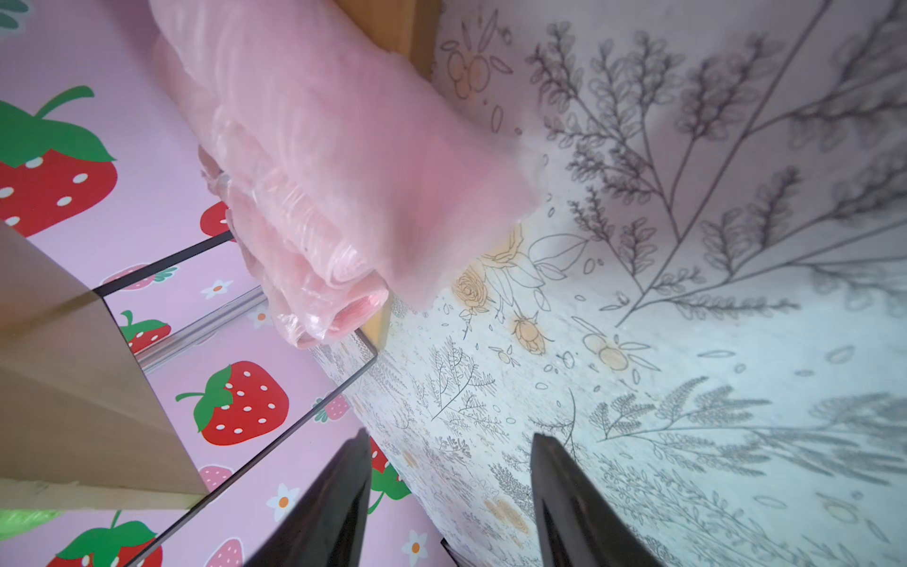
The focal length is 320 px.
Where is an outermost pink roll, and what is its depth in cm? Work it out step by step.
Position in the image: (411, 180)
Endpoints: (278, 165), (396, 54)
Size in the image = √((396 - 278)² + (165 - 54)²) = 162 px
True size ≈ 5.1 cm
Depth = focal length × true size / size in the image = 320 × 5.1 / 162 = 10.1 cm
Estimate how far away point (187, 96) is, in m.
0.150
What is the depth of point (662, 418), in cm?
12.1
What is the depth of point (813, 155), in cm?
6.3
